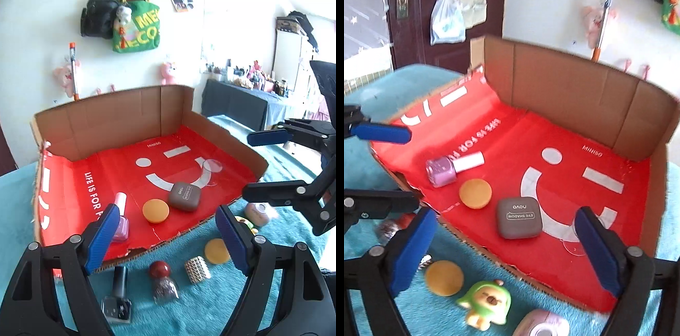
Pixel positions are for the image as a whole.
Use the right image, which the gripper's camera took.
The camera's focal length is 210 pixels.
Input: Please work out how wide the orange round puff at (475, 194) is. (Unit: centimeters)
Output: 3.8 cm
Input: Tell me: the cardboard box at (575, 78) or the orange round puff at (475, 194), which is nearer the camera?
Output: the orange round puff
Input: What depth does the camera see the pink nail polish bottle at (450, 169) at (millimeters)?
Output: 253 mm
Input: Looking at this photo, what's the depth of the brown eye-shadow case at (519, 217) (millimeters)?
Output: 212 mm
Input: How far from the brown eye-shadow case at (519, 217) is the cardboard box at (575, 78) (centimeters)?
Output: 22.3 cm
